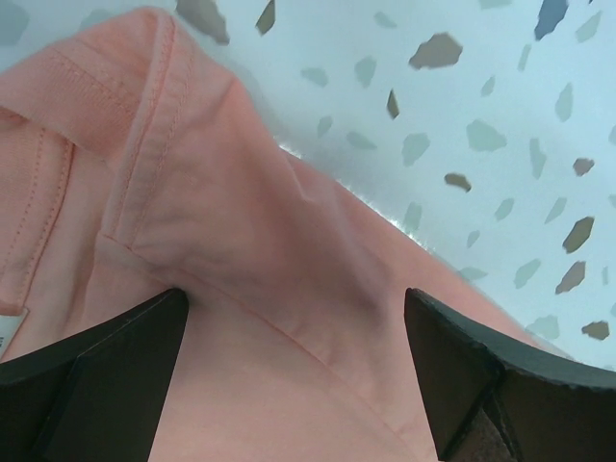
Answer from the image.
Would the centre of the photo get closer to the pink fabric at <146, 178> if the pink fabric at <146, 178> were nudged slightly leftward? No
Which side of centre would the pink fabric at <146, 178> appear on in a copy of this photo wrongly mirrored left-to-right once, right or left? Right
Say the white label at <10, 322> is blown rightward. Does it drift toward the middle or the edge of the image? The middle
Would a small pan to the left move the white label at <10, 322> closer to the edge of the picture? No
